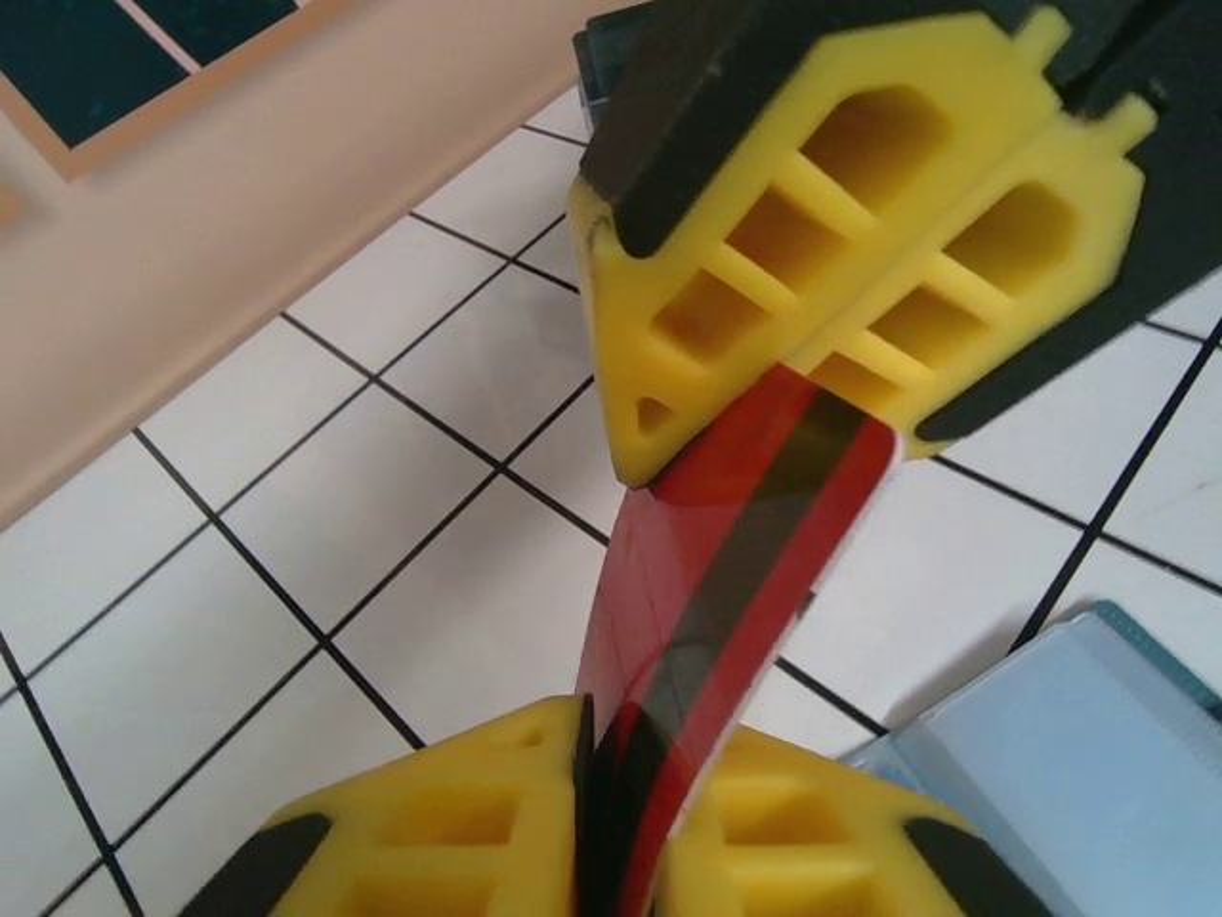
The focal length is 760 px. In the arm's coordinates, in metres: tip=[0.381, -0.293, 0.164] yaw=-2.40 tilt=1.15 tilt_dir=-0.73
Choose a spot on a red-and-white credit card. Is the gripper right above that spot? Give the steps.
Red-and-white credit card: pixel (736, 554)
Spot straight below the gripper: (618, 738)
Error right in the image ≈ 0.018 m
Error up in the image ≈ 0.003 m
Image right, in the arm's axes = (cos(yaw), sin(yaw)) = (cos(-2.40), sin(-2.40)) = (-0.737, -0.675)
Image up, in the arm's axes = (-sin(yaw), cos(yaw)) = (0.675, -0.737)
Move = error right × image right + error up × image up = 0.018 × (-0.737, -0.675) + 0.003 × (0.675, -0.737) = (-0.011, -0.014) m
Target = tip + move = (0.381, -0.293) + (-0.011, -0.014) = (0.370, -0.307) m
Length of the move = √((-0.011)² + (-0.014)²) = 0.018 m
Lined up (within 0.02 m)? 0.018 < 0.02, so yes
